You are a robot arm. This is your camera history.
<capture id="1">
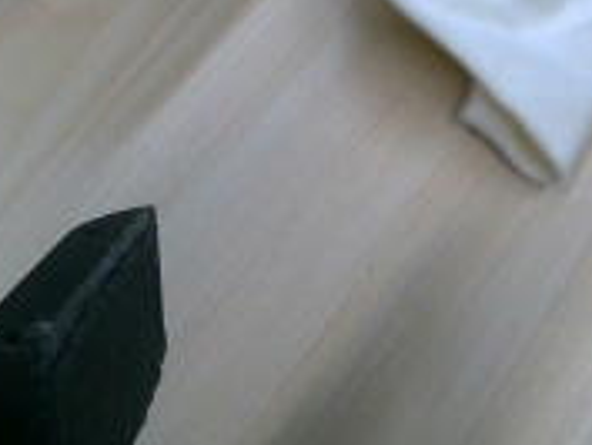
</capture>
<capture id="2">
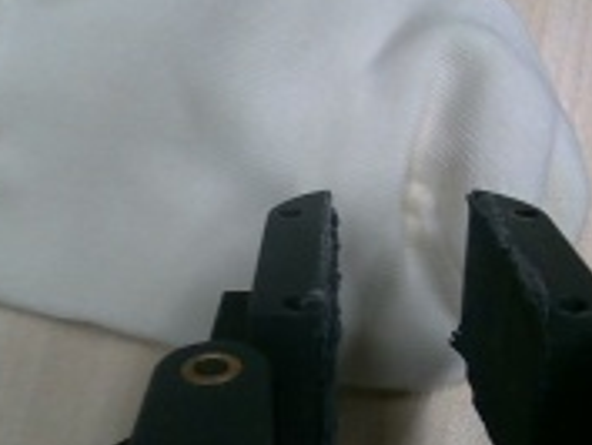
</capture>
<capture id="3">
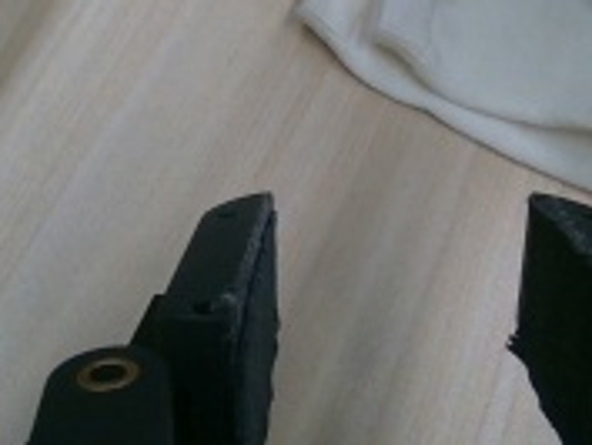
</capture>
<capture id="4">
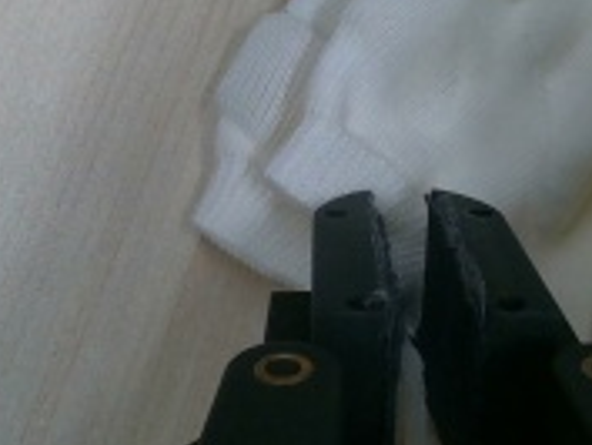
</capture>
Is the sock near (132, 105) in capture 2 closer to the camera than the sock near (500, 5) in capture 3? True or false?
True.

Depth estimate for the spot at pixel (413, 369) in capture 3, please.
0.158 meters.

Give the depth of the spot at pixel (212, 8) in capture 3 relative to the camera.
0.184 meters.

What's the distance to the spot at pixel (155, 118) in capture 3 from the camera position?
0.172 meters.

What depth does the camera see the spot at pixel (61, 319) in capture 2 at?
0.121 meters.

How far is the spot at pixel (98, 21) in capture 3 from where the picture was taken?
0.180 meters.

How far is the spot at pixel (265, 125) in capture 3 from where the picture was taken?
0.174 meters.

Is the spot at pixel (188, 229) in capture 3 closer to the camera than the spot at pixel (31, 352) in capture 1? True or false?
False.

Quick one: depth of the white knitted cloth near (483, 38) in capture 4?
0.118 meters.

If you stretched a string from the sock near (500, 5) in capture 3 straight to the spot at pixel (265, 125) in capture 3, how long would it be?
0.073 meters.

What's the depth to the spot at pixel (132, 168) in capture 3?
0.168 meters.

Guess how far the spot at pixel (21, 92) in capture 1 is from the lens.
0.183 meters.

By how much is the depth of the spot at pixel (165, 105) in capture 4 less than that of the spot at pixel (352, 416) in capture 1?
0.033 meters.

